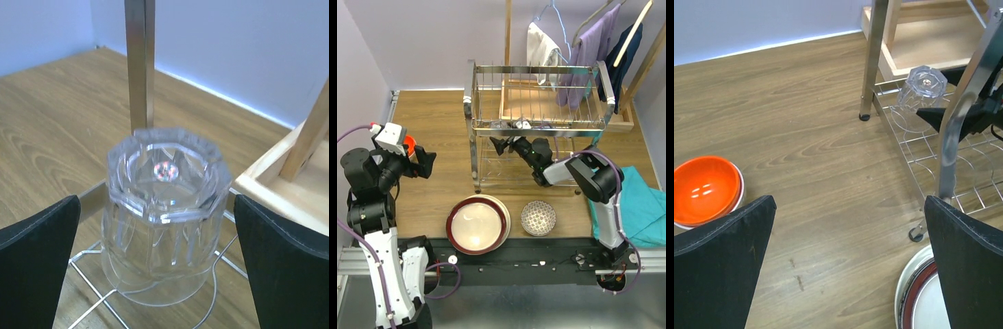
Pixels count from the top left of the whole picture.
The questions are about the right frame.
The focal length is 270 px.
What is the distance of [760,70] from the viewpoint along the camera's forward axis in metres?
0.629

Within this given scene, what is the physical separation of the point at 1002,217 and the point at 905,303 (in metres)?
0.250

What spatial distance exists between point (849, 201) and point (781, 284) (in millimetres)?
173

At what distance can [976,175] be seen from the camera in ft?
1.634

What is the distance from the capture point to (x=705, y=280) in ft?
0.288

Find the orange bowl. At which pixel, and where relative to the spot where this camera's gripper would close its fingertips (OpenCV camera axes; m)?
(700, 190), offset (-0.224, 0.021, 0.292)

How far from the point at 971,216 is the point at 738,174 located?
40.3 centimetres

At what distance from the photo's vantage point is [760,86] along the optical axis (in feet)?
1.993

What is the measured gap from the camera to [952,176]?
0.962 ft

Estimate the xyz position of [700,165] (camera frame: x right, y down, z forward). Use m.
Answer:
(-0.217, 0.002, 0.439)

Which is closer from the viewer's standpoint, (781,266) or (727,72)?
(781,266)

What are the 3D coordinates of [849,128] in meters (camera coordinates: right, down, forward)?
(0.024, -0.072, 0.551)

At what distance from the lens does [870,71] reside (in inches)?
17.46

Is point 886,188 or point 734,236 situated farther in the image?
point 886,188

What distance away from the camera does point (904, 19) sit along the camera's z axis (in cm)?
69.0

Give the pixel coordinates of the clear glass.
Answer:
(920,92)

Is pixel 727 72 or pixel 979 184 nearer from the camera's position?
pixel 979 184

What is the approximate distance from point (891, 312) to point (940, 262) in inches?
12.99

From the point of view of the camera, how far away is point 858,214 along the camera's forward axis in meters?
0.466
